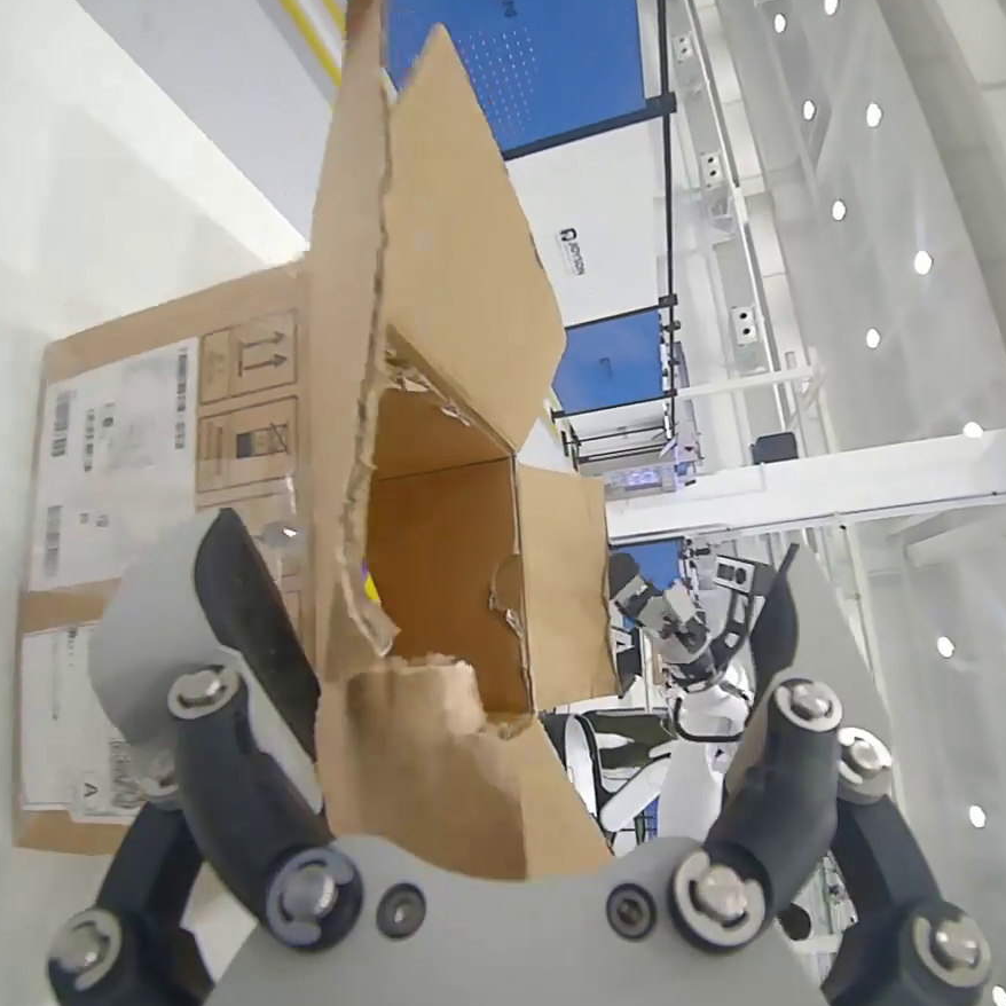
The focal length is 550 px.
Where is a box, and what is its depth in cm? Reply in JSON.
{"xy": [401, 305], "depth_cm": 29.2}
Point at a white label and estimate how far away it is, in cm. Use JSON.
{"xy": [117, 448], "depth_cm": 23.8}
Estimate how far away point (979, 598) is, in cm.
686.9
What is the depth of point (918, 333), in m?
7.096
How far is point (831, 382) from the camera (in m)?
7.722
